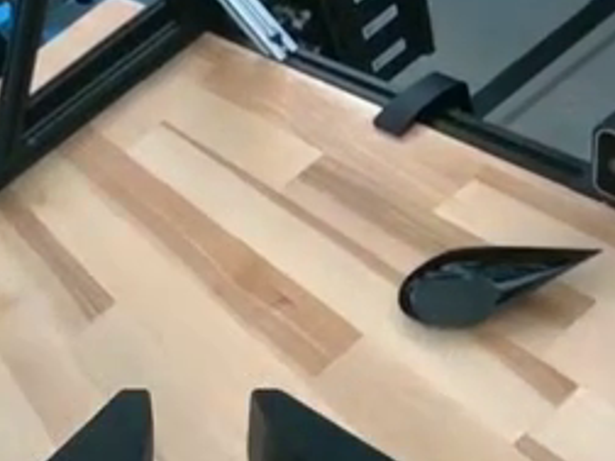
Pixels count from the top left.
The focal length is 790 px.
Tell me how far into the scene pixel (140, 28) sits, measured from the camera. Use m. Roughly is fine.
0.75
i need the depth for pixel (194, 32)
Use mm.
738
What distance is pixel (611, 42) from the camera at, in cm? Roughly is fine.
187
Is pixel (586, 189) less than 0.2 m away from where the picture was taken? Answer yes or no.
No
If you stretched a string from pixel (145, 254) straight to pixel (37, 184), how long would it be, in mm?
168
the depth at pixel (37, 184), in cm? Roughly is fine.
66
